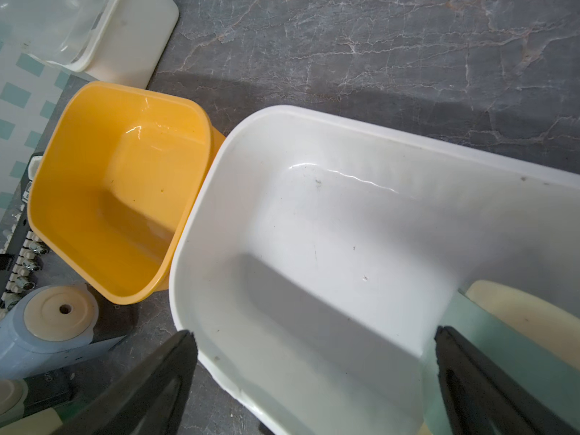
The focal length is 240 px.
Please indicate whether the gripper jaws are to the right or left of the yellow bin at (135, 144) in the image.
right
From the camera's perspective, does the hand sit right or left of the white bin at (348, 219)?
left
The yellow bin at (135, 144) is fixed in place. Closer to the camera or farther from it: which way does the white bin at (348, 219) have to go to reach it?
farther
